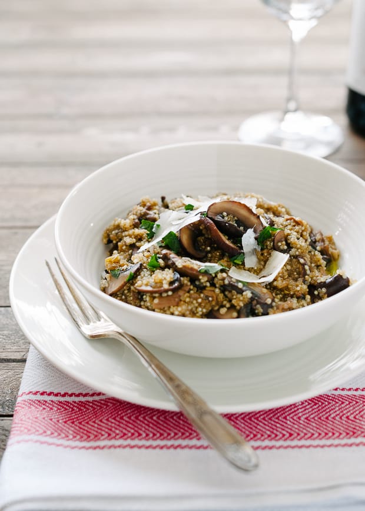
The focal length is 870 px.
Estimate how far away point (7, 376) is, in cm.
50.2
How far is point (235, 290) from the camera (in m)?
0.468
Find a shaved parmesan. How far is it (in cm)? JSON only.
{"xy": [171, 224], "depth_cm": 51.1}
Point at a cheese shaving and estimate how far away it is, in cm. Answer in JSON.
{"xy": [264, 272], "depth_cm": 49.2}
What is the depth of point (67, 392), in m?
0.467
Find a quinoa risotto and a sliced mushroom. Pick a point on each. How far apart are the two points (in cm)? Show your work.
Quinoa risotto: pixel (218, 258), depth ≈ 50.3 cm
Sliced mushroom: pixel (237, 213), depth ≈ 50.8 cm
Difference in the image plane ≈ 2.9 cm
Depth difference = 50.8 - 50.3 = 0.5 cm
Total distance = sqrt(difference in the image plane^2 + depth difference^2) = sqrt(2.9^2 + 0.5^2) = 2.9 cm
